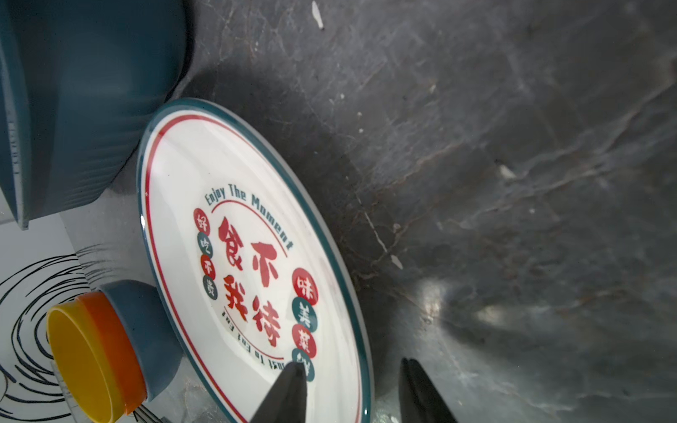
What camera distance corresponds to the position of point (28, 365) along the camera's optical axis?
0.60 meters

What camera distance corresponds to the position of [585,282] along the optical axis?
2.78 inches

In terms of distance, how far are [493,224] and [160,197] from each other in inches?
7.82

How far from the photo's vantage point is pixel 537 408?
87 mm

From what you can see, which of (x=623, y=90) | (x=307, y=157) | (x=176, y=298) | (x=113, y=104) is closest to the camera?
(x=623, y=90)

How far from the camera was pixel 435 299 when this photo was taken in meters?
0.10

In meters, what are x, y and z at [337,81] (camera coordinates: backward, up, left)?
(-0.104, 0.045, 0.000)

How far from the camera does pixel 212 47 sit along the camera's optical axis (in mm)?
145

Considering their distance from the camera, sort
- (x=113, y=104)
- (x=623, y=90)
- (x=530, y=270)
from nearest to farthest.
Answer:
(x=623, y=90) < (x=530, y=270) < (x=113, y=104)

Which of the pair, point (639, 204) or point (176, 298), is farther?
point (176, 298)

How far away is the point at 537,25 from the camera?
6.4cm

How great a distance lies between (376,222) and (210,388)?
0.627ft

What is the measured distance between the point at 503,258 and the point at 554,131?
0.04m

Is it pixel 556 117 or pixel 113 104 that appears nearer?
pixel 556 117

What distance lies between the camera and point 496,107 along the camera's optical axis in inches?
2.91

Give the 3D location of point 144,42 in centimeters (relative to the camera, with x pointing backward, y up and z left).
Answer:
(-13.1, 7.1, 8.7)

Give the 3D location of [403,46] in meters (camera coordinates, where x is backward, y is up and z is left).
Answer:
(-0.085, 0.047, -0.020)

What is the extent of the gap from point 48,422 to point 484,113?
93.3cm

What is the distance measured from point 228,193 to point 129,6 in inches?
3.29

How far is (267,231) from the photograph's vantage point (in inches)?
5.71

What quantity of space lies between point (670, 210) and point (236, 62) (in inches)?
6.23

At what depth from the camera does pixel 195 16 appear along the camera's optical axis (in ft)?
0.48

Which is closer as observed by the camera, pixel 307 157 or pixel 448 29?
pixel 448 29
